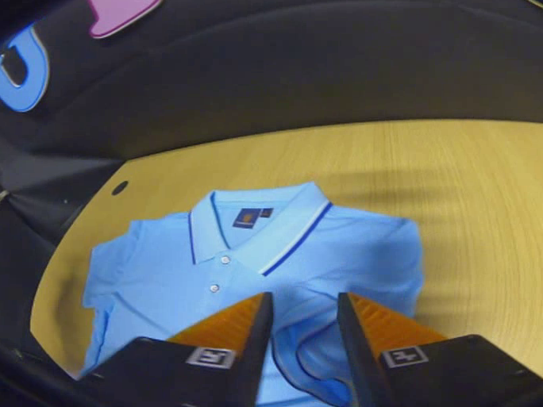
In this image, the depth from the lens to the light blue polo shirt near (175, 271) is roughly 11.2 inches.
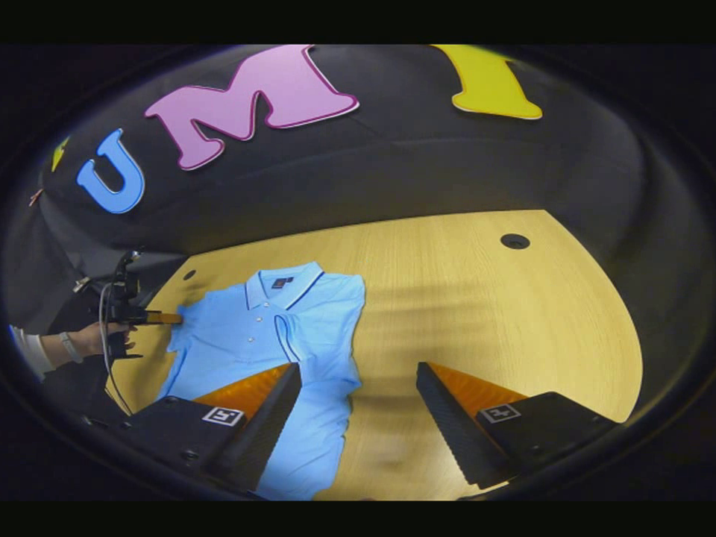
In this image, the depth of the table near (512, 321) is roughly 11.3 inches.
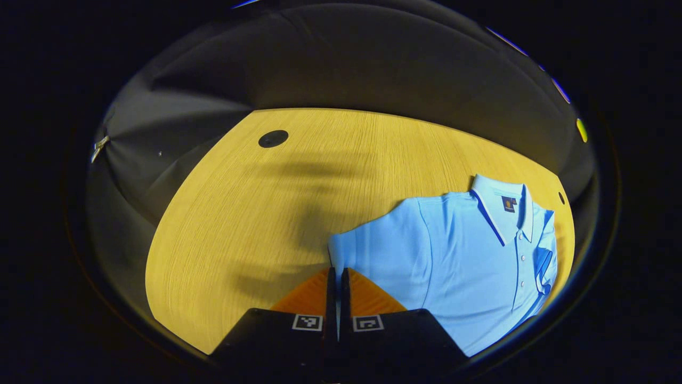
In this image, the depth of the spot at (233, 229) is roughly 6.7 inches.
